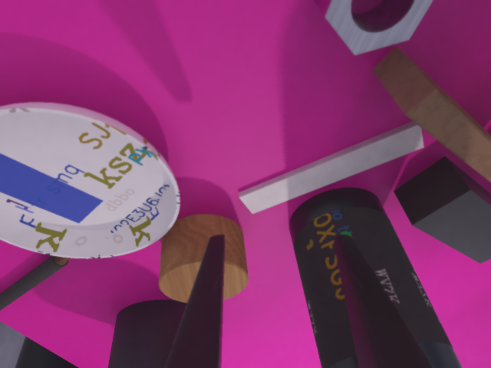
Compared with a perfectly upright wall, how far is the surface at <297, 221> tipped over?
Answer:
Around 0 deg.
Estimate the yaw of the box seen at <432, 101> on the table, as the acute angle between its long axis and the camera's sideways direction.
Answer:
Around 36 deg.
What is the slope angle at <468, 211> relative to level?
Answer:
Around 0 deg.
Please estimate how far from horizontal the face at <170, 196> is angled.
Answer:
Around 59 deg.
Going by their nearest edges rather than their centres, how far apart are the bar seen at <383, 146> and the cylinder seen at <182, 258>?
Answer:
Around 14 millimetres.
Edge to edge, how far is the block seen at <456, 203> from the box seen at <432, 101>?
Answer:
Around 10 millimetres.
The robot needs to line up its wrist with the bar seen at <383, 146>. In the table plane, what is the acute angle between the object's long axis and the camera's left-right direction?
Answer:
Around 26 deg.
